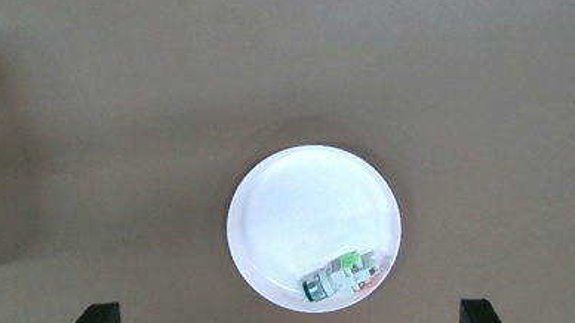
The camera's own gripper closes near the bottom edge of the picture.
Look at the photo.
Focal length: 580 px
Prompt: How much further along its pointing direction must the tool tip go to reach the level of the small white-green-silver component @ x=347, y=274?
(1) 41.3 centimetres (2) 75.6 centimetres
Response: 1

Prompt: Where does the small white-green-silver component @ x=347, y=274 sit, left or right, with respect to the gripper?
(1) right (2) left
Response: 1

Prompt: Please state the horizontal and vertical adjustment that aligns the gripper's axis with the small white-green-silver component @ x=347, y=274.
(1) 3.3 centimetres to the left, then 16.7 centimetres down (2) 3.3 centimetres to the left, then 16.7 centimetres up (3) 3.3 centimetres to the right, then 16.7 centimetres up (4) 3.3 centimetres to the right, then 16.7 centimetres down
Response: 4

